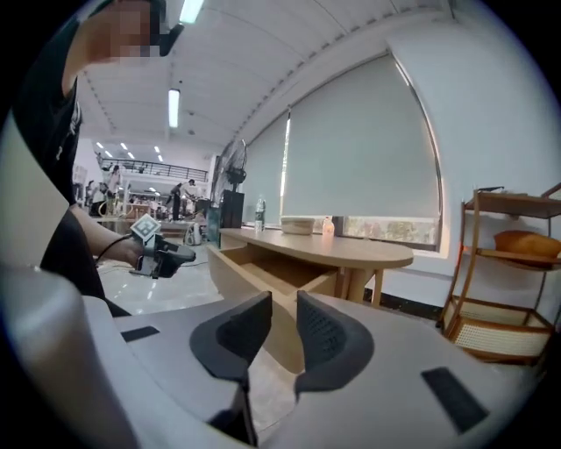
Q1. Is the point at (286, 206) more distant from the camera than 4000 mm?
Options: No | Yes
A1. No

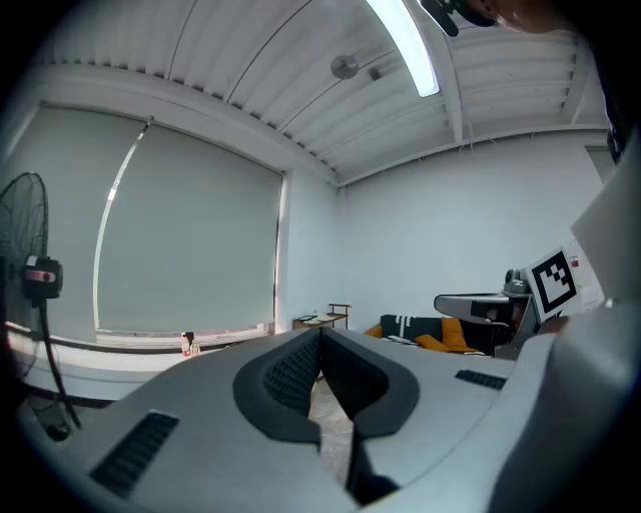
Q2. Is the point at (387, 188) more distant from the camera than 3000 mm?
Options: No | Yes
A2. No

